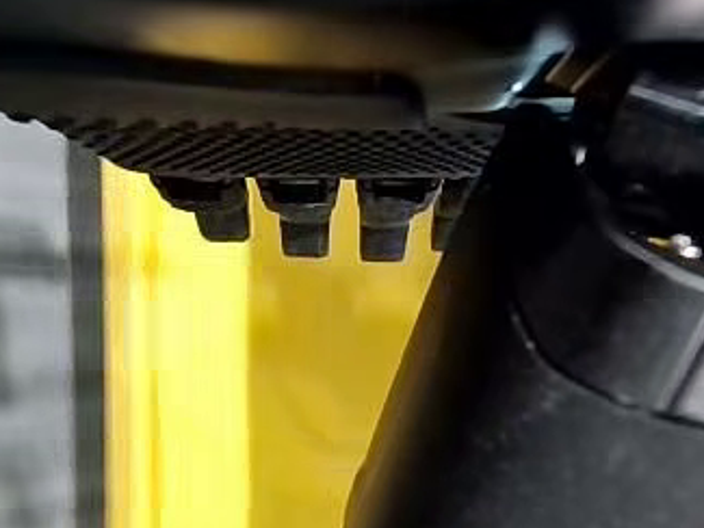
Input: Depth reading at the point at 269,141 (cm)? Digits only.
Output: 8.6
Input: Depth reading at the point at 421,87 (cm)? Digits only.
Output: 6.3
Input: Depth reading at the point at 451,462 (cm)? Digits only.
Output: 7.2
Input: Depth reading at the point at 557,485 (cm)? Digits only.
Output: 6.7
